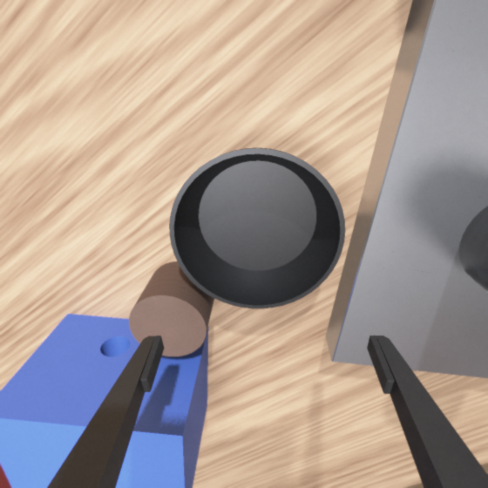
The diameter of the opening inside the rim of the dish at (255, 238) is 6.2 cm.
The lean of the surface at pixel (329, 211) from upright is 18 degrees.
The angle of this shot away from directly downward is 26 degrees.
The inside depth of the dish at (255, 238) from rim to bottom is 1.8 cm.
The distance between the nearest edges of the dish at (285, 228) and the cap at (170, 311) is 0.5 cm.
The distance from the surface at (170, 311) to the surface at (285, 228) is 5.9 cm.
